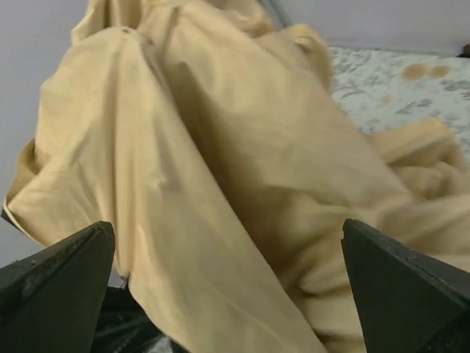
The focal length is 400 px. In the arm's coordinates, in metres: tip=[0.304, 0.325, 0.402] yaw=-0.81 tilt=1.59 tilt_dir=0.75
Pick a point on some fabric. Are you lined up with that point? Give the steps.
Fabric: pixel (189, 175)
Spot straight below the gripper: (228, 229)
Gap right in the image ≈ -0.005 m
Gap up in the image ≈ 0.015 m
Image right, in the arm's axes = (cos(yaw), sin(yaw)) = (cos(-0.81), sin(-0.81)) = (0.689, -0.724)
Image up, in the arm's axes = (-sin(yaw), cos(yaw)) = (0.724, 0.689)
Move = gap right × image right + gap up × image up = -0.005 × (0.689, -0.724) + 0.015 × (0.724, 0.689) = (0.007, 0.014) m
New position = tip + move = (0.304, 0.325) + (0.007, 0.014) = (0.311, 0.339) m
Distance to move = √(0.007² + 0.014²) = 0.016 m
Lined up (within 0.02 m)? 0.016 < 0.02, so yes
